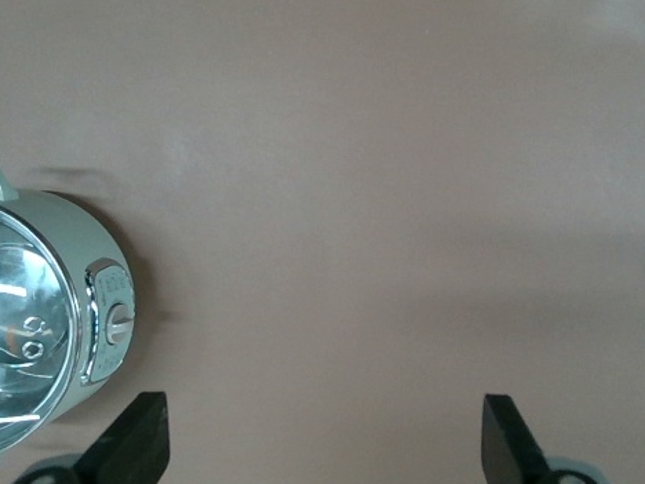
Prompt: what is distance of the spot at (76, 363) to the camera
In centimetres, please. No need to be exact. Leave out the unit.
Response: 50

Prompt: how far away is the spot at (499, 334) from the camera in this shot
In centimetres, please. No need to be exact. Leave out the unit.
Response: 60

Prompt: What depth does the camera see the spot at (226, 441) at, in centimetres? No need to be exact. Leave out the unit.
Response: 63

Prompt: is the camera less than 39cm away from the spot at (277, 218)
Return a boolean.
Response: False

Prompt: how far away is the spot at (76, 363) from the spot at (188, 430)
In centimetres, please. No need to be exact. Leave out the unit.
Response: 18

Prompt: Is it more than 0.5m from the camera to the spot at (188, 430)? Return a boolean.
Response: True

